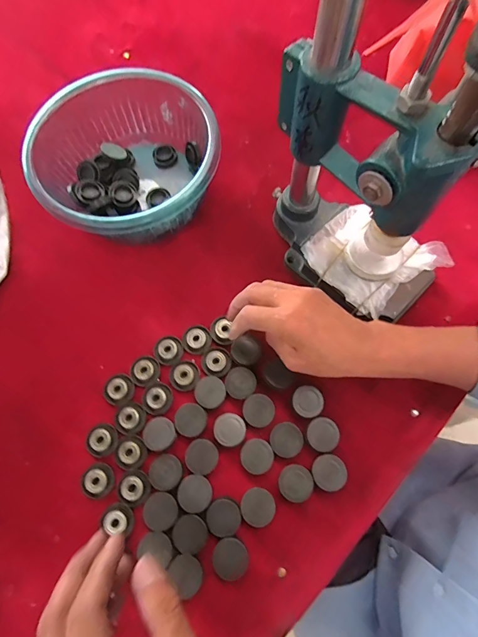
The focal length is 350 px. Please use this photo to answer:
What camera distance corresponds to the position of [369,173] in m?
0.259

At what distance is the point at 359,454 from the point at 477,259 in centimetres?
27.9

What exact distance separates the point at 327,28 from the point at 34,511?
486 millimetres

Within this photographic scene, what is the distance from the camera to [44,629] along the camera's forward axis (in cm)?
20.4

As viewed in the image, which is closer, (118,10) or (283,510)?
(283,510)

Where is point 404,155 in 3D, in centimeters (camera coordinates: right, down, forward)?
(11.7, -11.6, 24.9)

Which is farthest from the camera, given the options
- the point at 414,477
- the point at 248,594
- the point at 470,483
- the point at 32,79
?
the point at 32,79

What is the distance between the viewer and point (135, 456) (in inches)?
14.18

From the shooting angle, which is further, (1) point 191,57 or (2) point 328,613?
(1) point 191,57

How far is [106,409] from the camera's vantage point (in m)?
0.387

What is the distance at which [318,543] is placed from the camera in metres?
0.335

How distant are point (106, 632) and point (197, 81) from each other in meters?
0.636

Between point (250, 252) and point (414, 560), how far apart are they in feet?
1.224

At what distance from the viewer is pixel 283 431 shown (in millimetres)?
355

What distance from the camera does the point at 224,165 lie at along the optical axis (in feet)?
1.554

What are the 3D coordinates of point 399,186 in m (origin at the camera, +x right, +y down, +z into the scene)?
(0.117, -0.096, 0.254)

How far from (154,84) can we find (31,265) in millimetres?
263

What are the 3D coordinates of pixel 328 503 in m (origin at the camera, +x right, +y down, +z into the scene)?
(0.087, 0.181, 0.342)

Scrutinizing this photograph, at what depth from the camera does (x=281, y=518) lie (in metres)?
0.341

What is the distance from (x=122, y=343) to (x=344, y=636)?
1.352 feet

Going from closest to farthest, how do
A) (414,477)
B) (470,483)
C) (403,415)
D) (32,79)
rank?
(403,415), (470,483), (414,477), (32,79)

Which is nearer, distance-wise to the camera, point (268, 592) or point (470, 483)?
point (268, 592)

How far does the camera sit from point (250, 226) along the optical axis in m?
0.452
